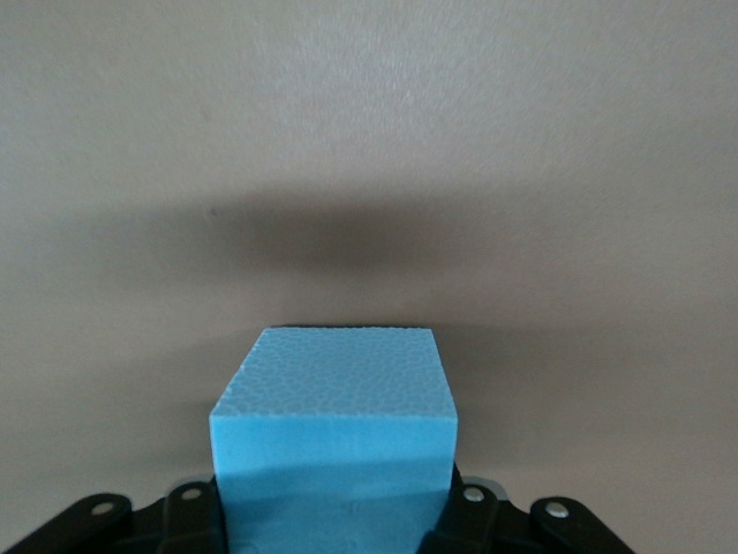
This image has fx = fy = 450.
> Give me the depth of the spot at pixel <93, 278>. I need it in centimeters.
15.3 centimeters
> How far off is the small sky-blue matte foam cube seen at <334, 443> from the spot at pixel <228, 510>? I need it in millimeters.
36 millimeters
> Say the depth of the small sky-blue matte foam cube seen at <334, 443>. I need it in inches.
4.4 inches
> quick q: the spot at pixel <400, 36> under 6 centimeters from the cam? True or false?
False
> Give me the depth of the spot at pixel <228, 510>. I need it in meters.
0.118 meters
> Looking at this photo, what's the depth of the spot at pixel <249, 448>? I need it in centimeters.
11.1 centimeters
